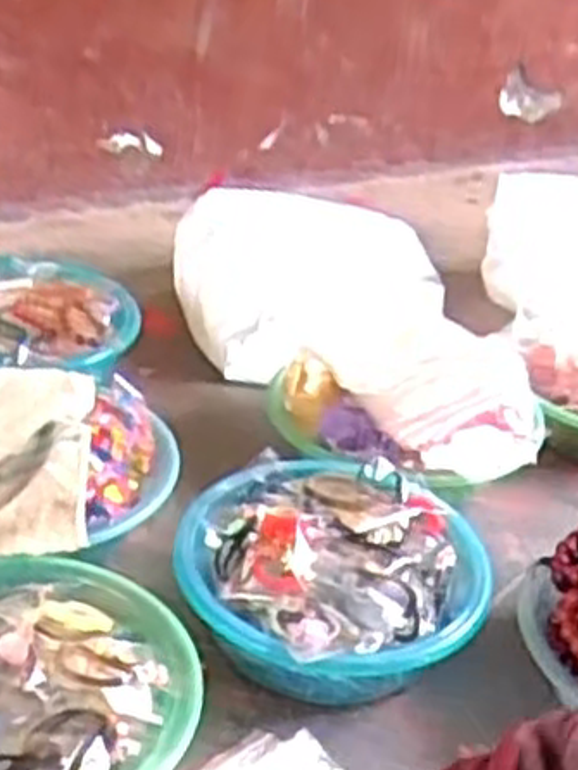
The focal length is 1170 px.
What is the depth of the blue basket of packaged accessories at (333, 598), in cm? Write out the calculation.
Edges: (176, 581), (495, 581)
True span ~ 23.4 cm
Span in the image = 495 - 176 = 319 px
Depth = focal length * true span / span in the image = 1170 * 23.4 / 319 = 85.8 cm
